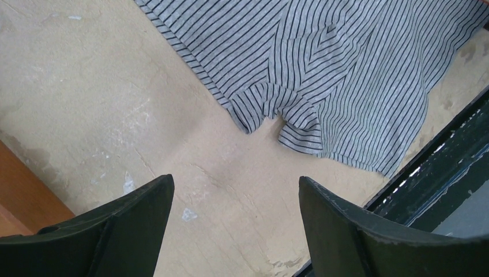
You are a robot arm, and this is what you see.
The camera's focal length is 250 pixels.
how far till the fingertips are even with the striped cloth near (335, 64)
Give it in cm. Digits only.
15.5
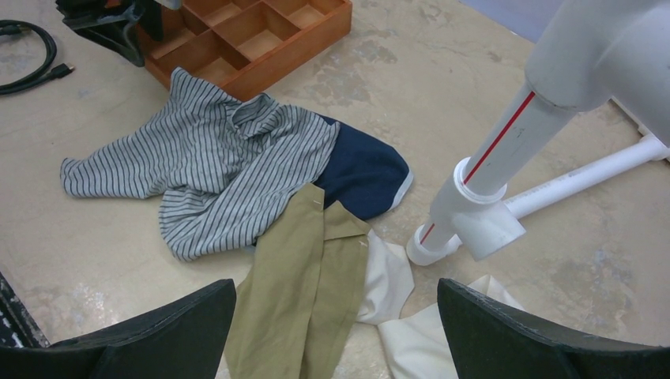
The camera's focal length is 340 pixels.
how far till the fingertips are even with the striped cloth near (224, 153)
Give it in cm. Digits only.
23.1
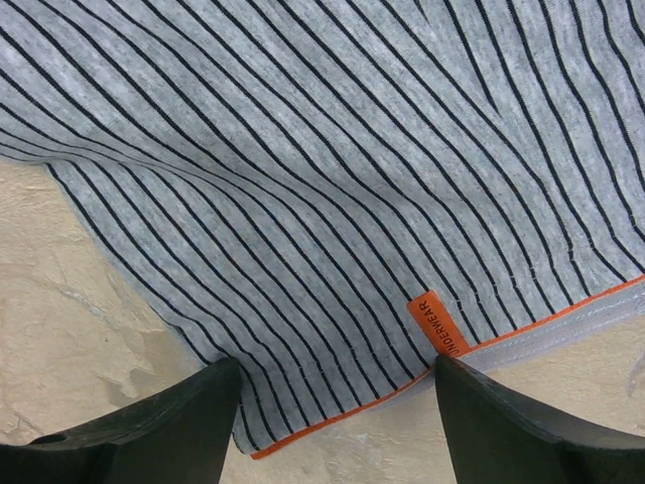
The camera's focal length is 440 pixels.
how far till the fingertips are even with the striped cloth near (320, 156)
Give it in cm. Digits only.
2.2
